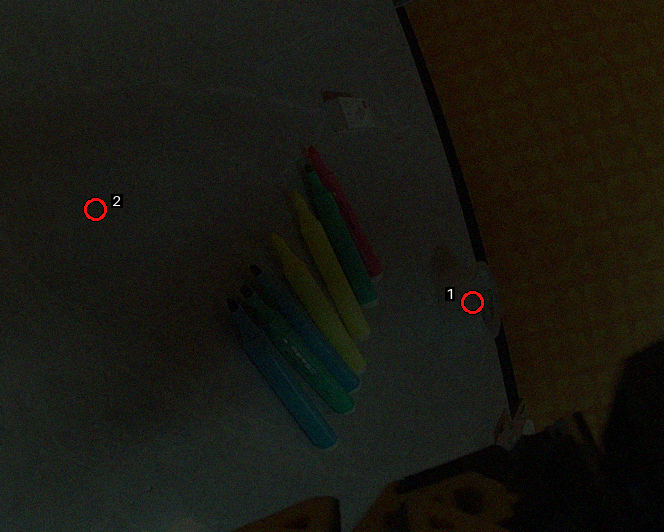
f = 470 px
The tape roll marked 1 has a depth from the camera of 480 millimeters.
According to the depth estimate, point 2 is 204 millimeters from the camera.
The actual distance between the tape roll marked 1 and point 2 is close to 390 millimeters.
